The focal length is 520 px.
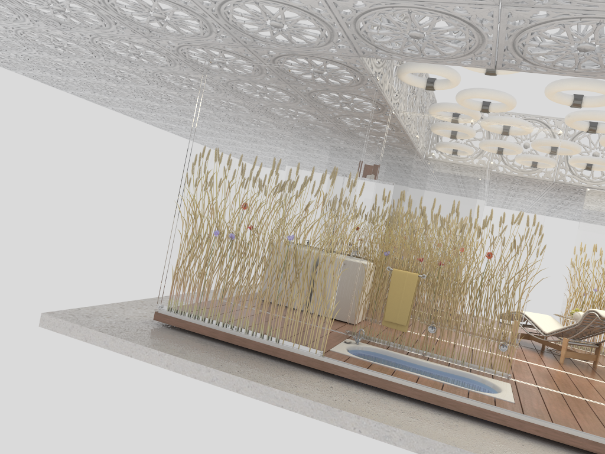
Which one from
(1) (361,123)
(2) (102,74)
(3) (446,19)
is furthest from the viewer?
(2) (102,74)

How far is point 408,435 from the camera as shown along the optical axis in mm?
3823

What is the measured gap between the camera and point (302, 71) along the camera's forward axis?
495cm

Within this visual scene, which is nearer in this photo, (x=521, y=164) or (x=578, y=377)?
(x=521, y=164)

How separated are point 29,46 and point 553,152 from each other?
691 centimetres

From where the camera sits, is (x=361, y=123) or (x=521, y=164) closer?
(x=361, y=123)

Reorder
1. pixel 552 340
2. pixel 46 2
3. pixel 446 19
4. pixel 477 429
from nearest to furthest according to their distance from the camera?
pixel 446 19 < pixel 477 429 < pixel 46 2 < pixel 552 340

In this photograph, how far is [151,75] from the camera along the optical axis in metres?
7.58

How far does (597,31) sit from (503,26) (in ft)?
1.91

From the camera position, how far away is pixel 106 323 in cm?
507

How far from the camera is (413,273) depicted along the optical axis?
18.6 ft

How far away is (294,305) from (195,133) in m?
2.00

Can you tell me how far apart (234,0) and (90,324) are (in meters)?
3.17

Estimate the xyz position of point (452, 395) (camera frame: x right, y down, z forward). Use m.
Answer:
(1.26, 1.42, 4.40)

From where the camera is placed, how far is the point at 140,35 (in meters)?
5.67

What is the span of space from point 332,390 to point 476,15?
3087 millimetres

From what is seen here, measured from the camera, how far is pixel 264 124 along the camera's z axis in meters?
5.06

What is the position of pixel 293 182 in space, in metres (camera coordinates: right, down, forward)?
(-0.09, -0.42, 4.93)

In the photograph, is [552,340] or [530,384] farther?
[552,340]

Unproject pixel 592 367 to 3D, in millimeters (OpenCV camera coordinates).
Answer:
(3924, 1900, 7095)

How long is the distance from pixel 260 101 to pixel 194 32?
0.97 m

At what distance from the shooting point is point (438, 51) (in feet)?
14.3

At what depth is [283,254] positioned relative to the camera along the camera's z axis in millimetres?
4928
